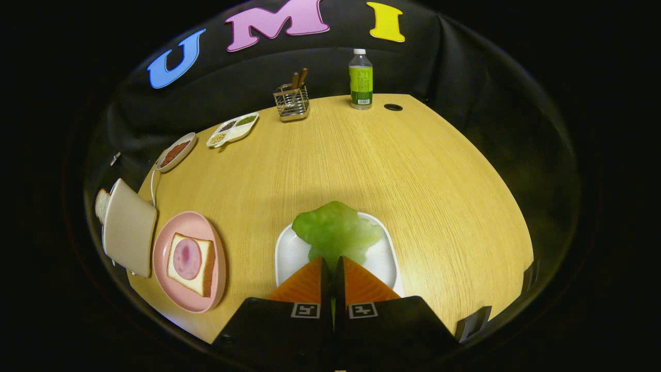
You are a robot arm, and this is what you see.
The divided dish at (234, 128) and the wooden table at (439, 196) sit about 55cm from each other.
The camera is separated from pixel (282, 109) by 39cm.
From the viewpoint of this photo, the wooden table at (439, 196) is 23cm away.
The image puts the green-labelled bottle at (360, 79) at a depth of 34cm.
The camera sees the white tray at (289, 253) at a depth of 20cm.
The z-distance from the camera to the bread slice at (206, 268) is 15cm.
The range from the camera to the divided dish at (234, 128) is 41cm.
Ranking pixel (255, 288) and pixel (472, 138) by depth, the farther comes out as pixel (472, 138).
